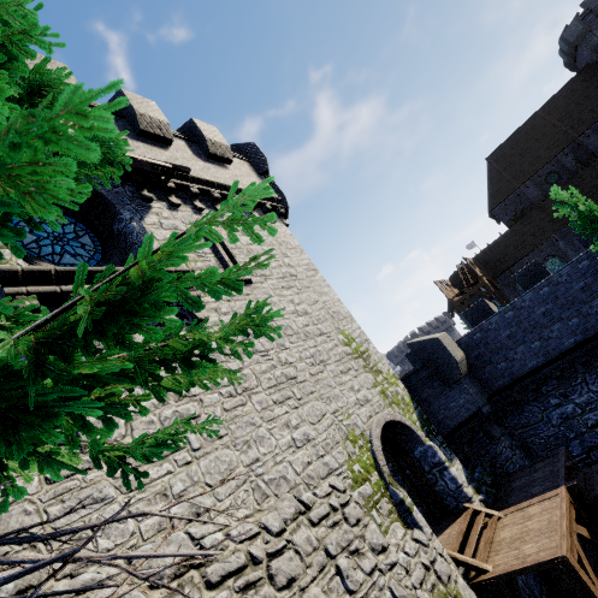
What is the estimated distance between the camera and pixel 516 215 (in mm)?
39872

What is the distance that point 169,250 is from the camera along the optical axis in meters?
1.23

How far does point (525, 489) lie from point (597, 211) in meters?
9.99

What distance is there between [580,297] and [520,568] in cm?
998

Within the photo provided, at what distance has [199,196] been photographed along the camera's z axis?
13.7 m

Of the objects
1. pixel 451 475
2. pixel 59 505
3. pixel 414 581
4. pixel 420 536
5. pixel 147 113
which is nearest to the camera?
pixel 59 505

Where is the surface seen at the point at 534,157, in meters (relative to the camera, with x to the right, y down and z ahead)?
(23.43, -14.05, 39.14)

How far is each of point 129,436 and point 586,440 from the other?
16.6 m

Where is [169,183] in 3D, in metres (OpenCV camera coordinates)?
(-4.11, -3.62, 12.31)

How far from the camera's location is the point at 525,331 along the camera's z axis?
50.2 ft

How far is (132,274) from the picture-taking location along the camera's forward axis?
1.27m

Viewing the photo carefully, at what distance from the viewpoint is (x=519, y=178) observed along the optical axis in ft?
130

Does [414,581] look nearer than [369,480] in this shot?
Yes

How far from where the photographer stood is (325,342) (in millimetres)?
12849

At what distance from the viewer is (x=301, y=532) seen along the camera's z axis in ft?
23.3

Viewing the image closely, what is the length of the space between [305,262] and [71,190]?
13.4 metres

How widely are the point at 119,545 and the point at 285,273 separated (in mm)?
10103

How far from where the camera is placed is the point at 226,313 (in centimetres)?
1045

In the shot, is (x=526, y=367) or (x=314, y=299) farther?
(x=526, y=367)

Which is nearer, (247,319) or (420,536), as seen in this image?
(247,319)

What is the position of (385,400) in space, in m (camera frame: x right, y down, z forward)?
(2.93, 3.45, 12.95)

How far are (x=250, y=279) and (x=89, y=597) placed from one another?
28.8 feet

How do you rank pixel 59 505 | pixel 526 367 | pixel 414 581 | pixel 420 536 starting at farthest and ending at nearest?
pixel 526 367 > pixel 420 536 > pixel 414 581 > pixel 59 505
